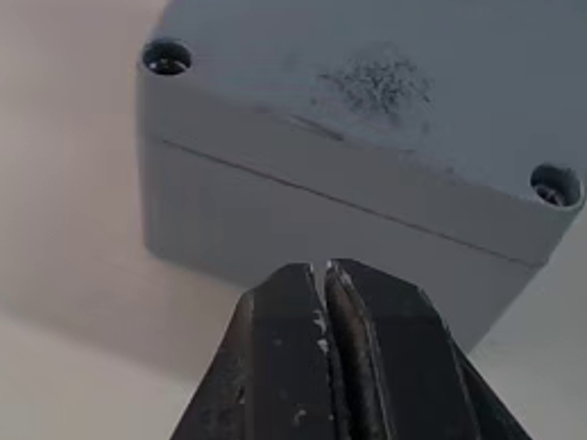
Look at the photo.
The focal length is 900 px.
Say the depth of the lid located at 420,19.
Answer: 14.7 centimetres
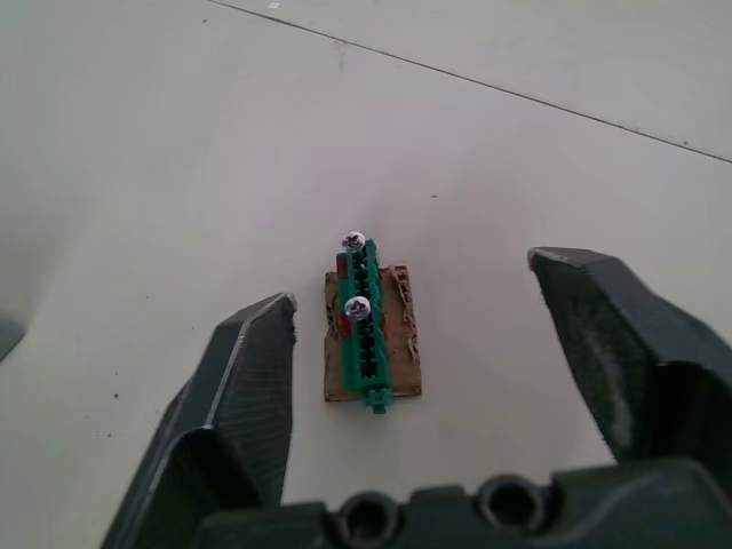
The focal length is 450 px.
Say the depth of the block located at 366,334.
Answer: 12.0 centimetres
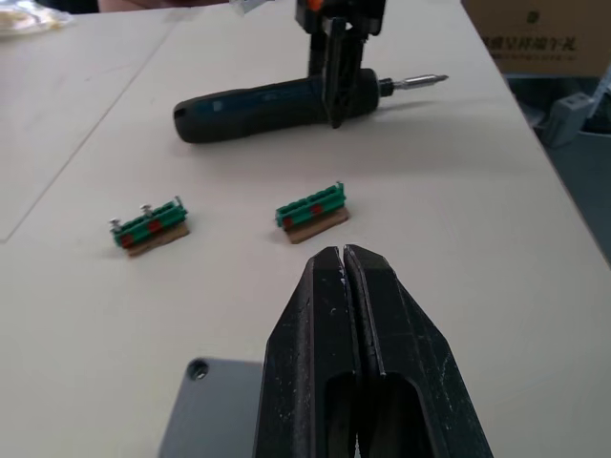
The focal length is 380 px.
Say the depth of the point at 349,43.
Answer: 25.1 centimetres
